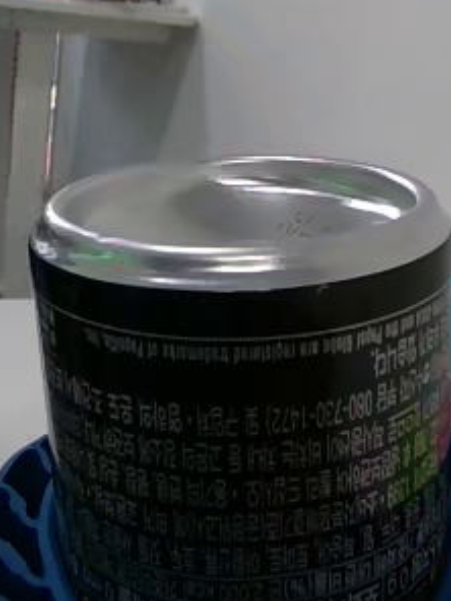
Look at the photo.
Is it the spot at pixel (90, 63) or the spot at pixel (29, 419) that's closer to the camera? Use a full sentence.
Of the spot at pixel (90, 63) and the spot at pixel (29, 419), nearest the camera position is the spot at pixel (29, 419).
How far does the camera sit from the spot at pixel (265, 51)? [m] Roughly is fine. Use a full sentence.
From the lens, the spot at pixel (265, 51) is about 1.2 metres away.
How far does the spot at pixel (129, 76) lie from the point of view of this shot? [m] Roughly is fine. Use a full sentence.
From the look of it, the spot at pixel (129, 76) is 2.1 metres from the camera.
